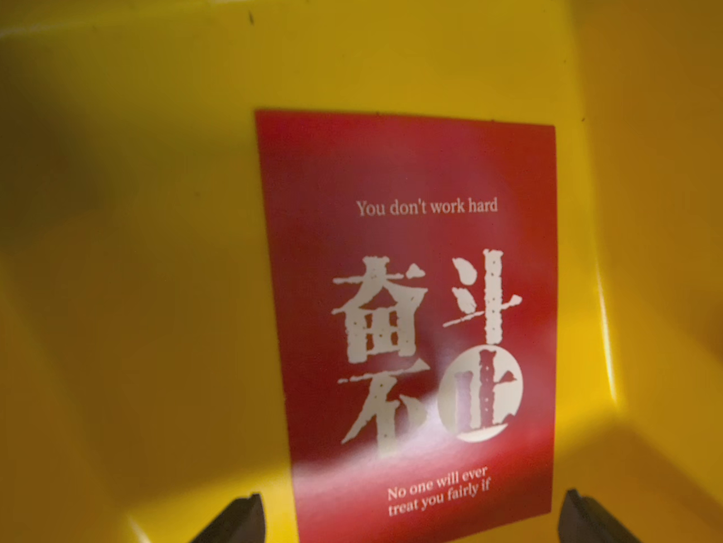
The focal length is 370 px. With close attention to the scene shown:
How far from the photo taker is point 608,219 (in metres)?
0.143

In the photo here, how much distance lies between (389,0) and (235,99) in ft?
0.193

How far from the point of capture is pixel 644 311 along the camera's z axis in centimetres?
14.0

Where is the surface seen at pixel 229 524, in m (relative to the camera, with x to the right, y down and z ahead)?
(-0.027, 0.050, 0.080)

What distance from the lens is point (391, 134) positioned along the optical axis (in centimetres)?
13.4

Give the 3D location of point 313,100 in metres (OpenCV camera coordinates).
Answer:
(-0.015, -0.053, 0.131)

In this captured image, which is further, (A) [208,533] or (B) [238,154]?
(B) [238,154]

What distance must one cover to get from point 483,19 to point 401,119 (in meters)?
0.043

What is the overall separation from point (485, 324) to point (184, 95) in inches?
5.12

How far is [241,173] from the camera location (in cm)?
13.3

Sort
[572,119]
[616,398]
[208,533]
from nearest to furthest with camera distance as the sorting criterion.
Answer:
[208,533] → [572,119] → [616,398]

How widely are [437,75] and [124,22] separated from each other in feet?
0.318

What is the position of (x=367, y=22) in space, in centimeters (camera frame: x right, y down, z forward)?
(0.3, -7.6, 12.9)

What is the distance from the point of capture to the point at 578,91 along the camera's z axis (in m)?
0.138

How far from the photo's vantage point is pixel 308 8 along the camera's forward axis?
0.415 feet

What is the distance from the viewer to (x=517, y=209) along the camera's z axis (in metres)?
0.143

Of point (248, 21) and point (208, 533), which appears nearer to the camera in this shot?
point (208, 533)

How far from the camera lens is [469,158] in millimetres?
138

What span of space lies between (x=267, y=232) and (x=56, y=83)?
0.228ft

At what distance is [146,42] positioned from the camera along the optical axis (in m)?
0.125

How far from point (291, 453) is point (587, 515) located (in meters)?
0.105

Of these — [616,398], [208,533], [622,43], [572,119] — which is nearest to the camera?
[208,533]

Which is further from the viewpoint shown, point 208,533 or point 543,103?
point 543,103
